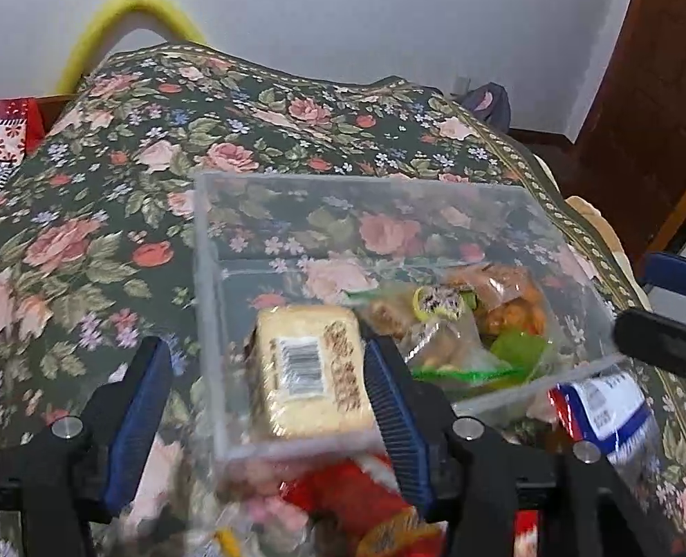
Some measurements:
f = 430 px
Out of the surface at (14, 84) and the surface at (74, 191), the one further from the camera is the surface at (14, 84).
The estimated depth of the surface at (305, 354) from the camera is 0.210 m.
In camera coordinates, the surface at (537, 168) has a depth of 0.526 m.
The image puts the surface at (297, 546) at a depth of 0.182 m.
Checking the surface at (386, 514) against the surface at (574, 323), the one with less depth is the surface at (386, 514).
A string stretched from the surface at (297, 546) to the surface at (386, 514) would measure 0.078 m.
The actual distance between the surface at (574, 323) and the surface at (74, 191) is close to 0.423 m.
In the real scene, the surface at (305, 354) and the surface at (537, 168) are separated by 0.465 m, point to point.
